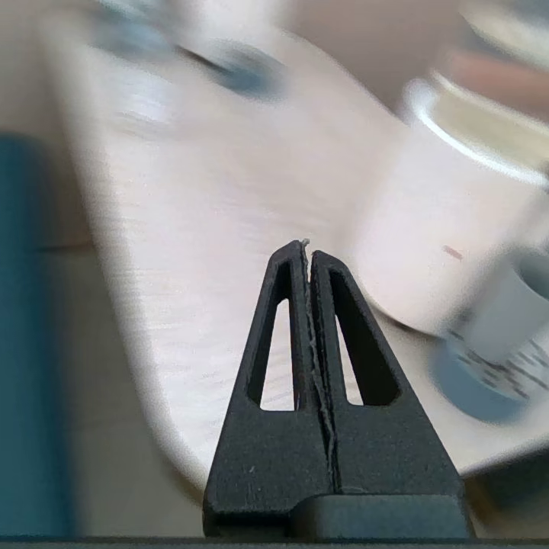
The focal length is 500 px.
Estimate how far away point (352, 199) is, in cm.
83.8
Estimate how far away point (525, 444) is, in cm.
53.7
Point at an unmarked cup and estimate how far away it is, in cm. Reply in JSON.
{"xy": [529, 292], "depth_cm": 46.7}
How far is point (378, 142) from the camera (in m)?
1.014
